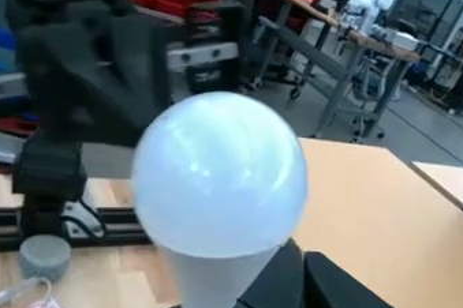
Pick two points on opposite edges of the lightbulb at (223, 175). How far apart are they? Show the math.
True size ≈ 5.5 cm
Endpoints: (162, 251), (275, 112)
Size in the image = sqrt((275 - 162)^2 + (251 - 112)^2) = 179 px
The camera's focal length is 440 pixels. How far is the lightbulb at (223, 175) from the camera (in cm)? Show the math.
Depth = focal length * true size / size in the image = 440 * 5.5 / 179 = 13.5 cm
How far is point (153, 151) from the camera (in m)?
0.132
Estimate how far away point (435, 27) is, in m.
5.807
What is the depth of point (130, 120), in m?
0.185
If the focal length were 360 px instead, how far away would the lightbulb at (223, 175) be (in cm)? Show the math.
Depth = focal length * true size / size in the image = 360 * 5.5 / 179 = 11.1 cm
